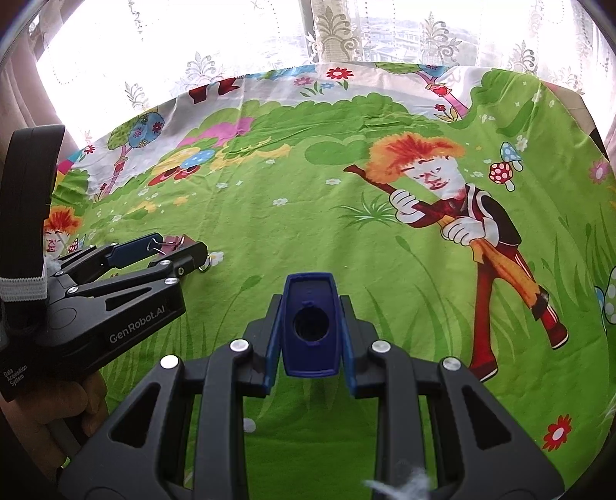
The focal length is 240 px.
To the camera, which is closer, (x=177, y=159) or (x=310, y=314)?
(x=310, y=314)

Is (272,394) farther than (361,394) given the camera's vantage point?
Yes

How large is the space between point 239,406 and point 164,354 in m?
0.12

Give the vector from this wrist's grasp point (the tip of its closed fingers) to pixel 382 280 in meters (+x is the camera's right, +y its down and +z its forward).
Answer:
(0.044, -0.010, 0.016)

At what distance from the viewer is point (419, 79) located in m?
0.30

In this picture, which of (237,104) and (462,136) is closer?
(462,136)

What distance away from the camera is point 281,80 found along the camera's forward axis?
1.106 feet

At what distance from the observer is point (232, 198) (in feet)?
0.71

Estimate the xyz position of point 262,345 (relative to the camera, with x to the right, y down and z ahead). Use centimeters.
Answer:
(-1.8, 4.0, 8.0)

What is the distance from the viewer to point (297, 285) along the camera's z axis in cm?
11.1

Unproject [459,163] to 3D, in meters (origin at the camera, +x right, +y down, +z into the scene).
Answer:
(0.155, -0.079, 0.205)

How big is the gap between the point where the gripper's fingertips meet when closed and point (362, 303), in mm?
31

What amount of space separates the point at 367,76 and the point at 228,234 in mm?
332

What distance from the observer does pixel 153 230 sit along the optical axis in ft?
0.70

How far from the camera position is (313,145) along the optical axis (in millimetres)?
252

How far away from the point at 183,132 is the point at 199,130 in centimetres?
4.3

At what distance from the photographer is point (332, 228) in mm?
177

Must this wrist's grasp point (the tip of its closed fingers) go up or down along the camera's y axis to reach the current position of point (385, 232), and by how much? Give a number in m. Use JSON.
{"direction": "up", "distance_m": 0.041}

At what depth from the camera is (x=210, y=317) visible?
14.5 cm

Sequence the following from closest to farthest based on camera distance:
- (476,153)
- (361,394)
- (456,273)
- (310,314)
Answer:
(361,394)
(310,314)
(456,273)
(476,153)

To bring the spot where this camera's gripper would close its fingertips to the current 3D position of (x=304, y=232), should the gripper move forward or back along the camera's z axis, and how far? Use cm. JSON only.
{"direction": "forward", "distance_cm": 5.0}

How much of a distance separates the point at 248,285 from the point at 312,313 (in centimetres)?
6.8

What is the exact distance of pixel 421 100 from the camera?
277mm

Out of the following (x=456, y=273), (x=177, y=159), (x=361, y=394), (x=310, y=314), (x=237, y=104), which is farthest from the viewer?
(x=237, y=104)

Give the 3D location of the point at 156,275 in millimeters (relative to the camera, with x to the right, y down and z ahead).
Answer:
(-84, 20, 107)

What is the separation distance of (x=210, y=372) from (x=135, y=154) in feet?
1.56

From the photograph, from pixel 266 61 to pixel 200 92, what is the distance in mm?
143
